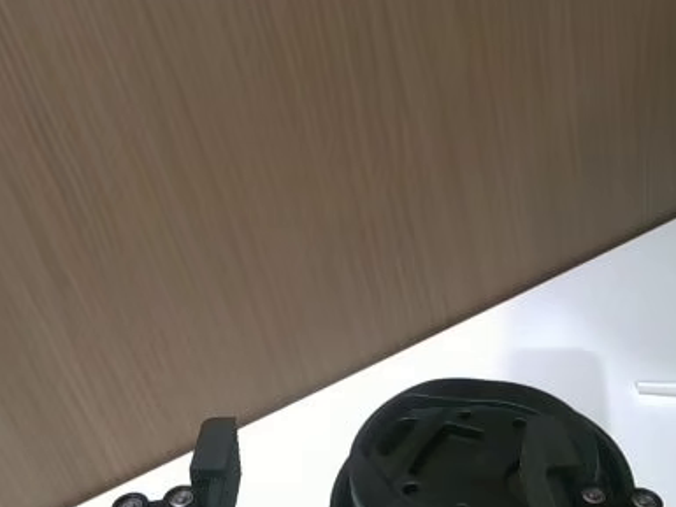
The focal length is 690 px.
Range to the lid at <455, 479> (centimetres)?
~19.3 cm.

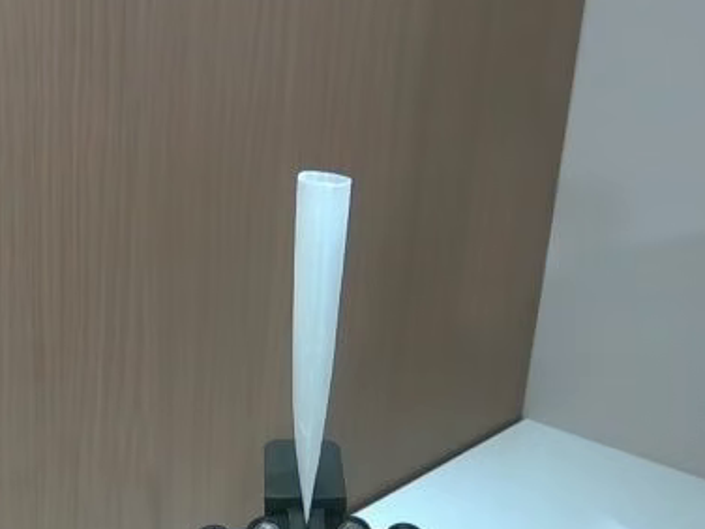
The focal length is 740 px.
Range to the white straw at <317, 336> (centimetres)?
~15.0 cm.

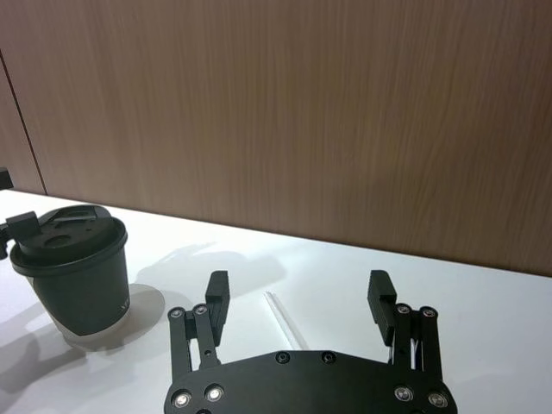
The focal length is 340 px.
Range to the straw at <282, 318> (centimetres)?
~33.6 cm.

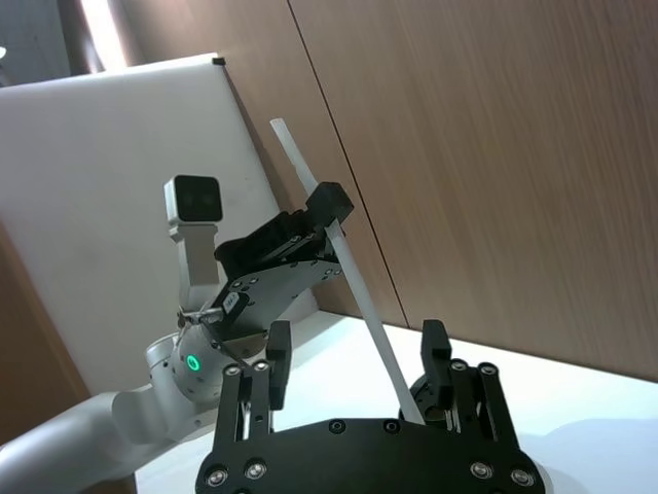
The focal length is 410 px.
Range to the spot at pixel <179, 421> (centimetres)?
~34.7 cm.

